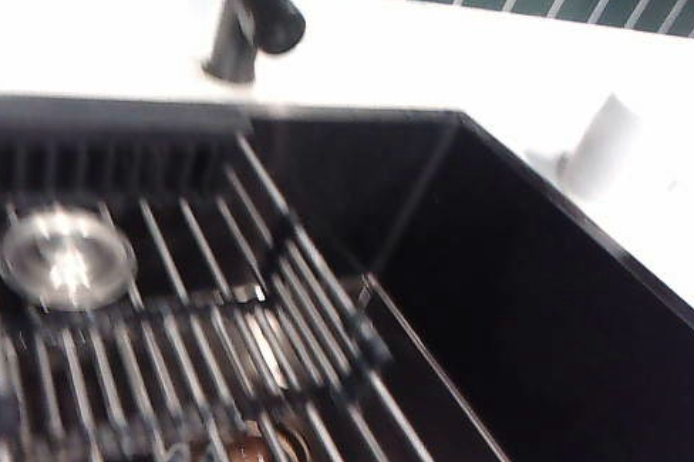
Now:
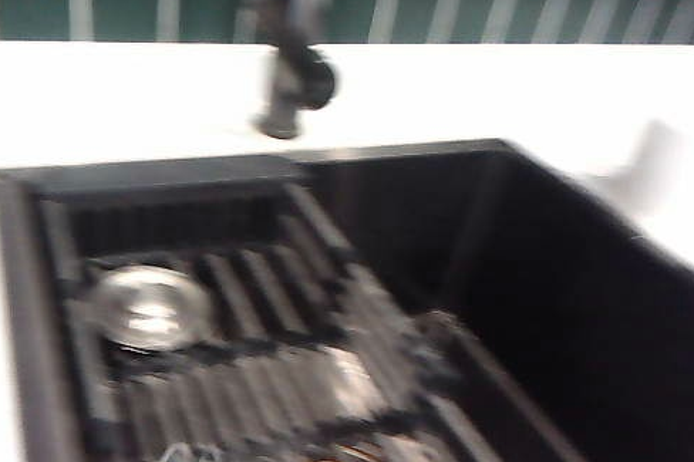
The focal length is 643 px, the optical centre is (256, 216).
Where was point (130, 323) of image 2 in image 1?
[42, 275]
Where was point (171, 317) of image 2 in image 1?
[91, 272]
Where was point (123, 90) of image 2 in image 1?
[56, 11]
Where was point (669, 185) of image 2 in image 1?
[618, 174]
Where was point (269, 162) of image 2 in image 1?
[217, 114]
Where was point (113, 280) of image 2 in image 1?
[27, 225]
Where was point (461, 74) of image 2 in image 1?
[421, 39]
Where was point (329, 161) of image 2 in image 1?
[280, 118]
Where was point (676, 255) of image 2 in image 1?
[617, 246]
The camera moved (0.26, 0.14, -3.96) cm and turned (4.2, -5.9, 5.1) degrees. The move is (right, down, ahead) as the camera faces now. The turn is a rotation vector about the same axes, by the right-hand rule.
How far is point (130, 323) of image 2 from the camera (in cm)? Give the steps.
Match in image 1: (42, 275)
Lens distortion: small
Without the rotation = (42, 275) rotated by (-4.2, 5.9, -5.1) degrees = (119, 336)
Parallax in y = 336 - 323 = 13 px
Pixels from centre = 336 - 216 = 120 px
Depth = (focal length * move down - pixels from centre * move ahead) / parallax = (643 * 0.14 - 120 * (-3.96)) / 13 = (90.02 - (-475.2)) / 13 = 565.22 / 13 = 43.5 cm
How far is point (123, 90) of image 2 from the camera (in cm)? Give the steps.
Match in image 1: (56, 11)
Lens distortion: small
Without the rotation = (56, 11) rotated by (-4.2, 5.9, -5.1) degrees = (115, 81)
Parallax in y = 81 - 90 = -9 px, too small to triangulate
Estimated depth ≈ 59.9 cm
